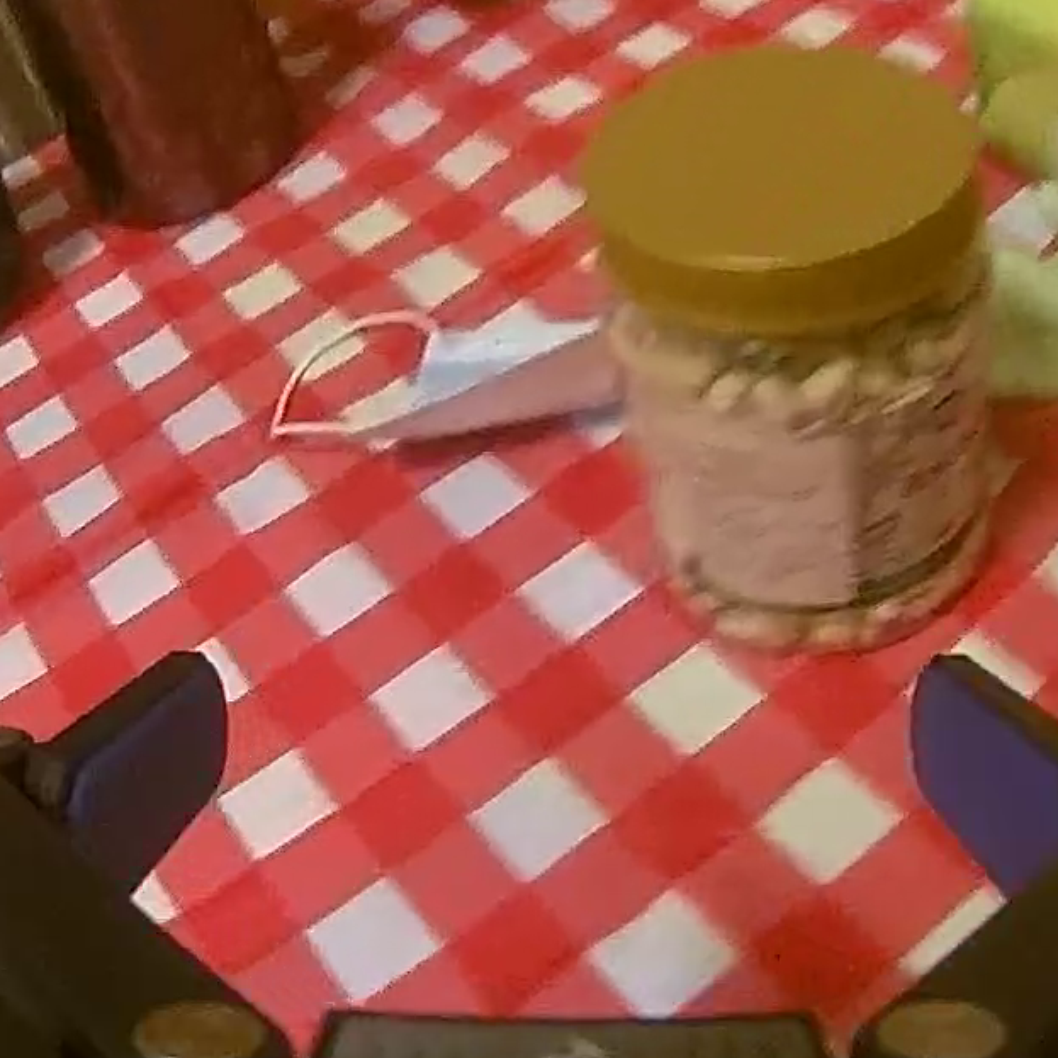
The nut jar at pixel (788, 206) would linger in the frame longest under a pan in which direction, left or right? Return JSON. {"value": "right"}
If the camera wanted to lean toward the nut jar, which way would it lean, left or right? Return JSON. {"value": "right"}
